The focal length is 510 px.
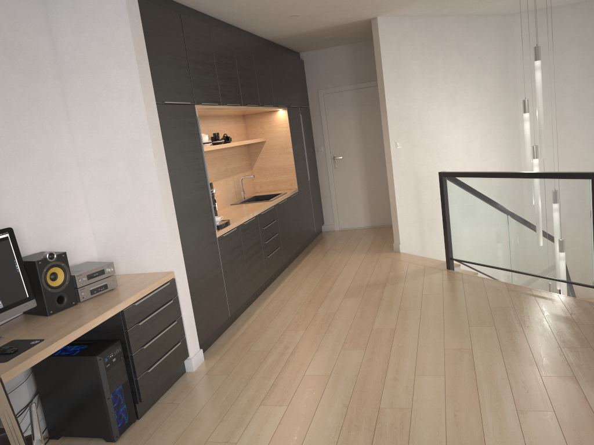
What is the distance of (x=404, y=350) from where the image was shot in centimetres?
357

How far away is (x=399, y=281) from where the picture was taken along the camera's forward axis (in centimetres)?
507

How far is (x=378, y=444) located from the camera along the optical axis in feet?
8.46

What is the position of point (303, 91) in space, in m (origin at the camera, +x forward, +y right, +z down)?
(7.39, 0.09, -1.88)

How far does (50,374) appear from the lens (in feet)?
9.62

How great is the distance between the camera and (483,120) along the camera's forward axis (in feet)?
21.8

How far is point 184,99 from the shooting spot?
12.8ft

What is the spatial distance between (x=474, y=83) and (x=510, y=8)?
961 mm

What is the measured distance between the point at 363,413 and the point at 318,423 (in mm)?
256

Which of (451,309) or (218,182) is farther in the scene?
(218,182)

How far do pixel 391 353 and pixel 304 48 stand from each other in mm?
5011

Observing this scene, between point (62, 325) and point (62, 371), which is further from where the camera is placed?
point (62, 371)

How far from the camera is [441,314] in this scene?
4.11 meters

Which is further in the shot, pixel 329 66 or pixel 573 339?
pixel 329 66

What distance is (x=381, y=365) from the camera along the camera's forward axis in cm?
340

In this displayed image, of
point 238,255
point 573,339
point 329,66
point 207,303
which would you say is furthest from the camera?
point 329,66

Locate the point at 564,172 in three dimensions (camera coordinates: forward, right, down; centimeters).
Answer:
(396, 206, -39)

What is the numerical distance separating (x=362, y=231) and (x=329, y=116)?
1.78 metres

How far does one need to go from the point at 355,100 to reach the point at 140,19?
4.52m

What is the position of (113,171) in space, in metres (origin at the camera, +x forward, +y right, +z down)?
(3.53, -1.26, -0.35)

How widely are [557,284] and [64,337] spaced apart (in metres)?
5.15

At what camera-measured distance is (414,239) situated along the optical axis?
20.5ft

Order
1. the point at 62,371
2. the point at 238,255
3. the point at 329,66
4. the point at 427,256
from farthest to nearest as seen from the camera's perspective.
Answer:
the point at 329,66 > the point at 427,256 > the point at 238,255 > the point at 62,371
